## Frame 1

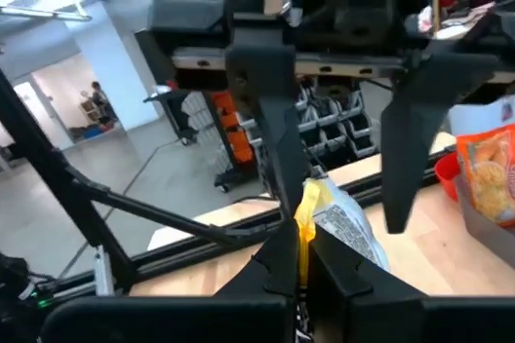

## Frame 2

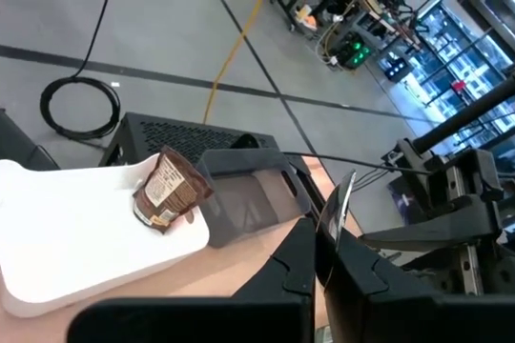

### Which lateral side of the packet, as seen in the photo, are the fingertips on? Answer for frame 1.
left

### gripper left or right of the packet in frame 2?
right

